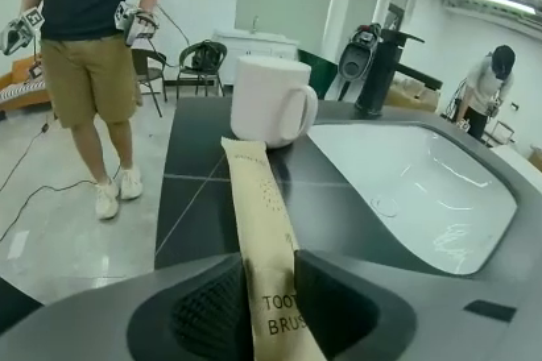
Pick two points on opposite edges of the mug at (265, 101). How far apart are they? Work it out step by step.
Real span: about 9.0 cm
Edges: (232, 98), (317, 107)
Span in pixels = sqrt((317 - 232)^2 + (107 - 98)^2) = 85 px
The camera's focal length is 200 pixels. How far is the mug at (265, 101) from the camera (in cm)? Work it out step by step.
Distance = focal length * real span / span in pixels = 200 * 9.0 / 85 = 21.2 cm
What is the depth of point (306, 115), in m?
0.20
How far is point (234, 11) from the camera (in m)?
2.28
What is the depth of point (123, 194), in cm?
101.6
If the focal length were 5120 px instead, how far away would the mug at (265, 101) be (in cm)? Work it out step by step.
Distance = focal length * real span / span in pixels = 5120 * 9.0 / 85 = 542.1 cm
